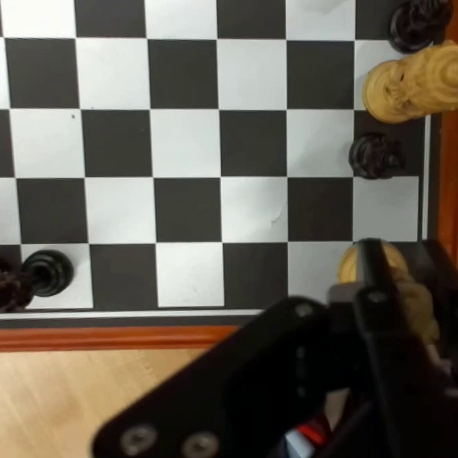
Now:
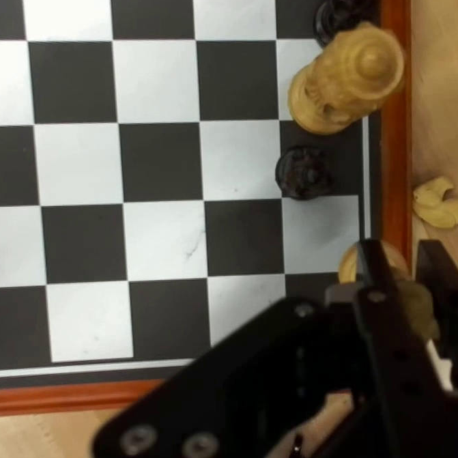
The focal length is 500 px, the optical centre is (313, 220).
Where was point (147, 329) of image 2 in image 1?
[236, 283]
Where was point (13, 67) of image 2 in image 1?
[135, 60]
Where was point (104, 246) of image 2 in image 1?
[203, 213]
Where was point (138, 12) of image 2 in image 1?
[239, 15]
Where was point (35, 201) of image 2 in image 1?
[149, 173]
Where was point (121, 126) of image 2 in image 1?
[221, 112]
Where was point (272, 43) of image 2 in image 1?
[350, 43]
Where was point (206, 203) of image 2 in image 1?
[289, 179]
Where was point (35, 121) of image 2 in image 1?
[151, 106]
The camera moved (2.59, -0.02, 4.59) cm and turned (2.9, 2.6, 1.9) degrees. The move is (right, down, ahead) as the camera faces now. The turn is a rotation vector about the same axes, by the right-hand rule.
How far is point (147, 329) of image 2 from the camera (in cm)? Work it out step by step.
Same point in image 1: (236, 283)
Lens distortion: small
Corrected for the turn = (236, 283) rotated by (-2.9, -2.6, -1.9) degrees = (214, 312)
Parallax in x = 214 - 147 = 67 px
Pixels from centre = 214 - 313 = -99 px
Depth = (focal length * move right - pixels from centre * move ahead) / parallax = (500 * 2.59 - (-99) * 4.59) / 67 = (1295 - (-454.41)) / 67 = 1749.41 / 67 = 26.1 cm
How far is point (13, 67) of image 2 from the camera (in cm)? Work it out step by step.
Same point in image 1: (135, 60)
Lens distortion: small
Corrected for the turn = (135, 60) rotated by (-2.9, -2.6, -1.9) degrees = (107, 91)
Parallax in x = 107 - 13 = 94 px
Pixels from centre = 107 - 313 = -206 px
Depth = (focal length * move right - pixels from centre * move ahead) / parallax = (500 * 2.59 - (-206) * 4.59) / 94 = (1295 - (-945.54)) / 94 = 2240.54 / 94 = 23.8 cm
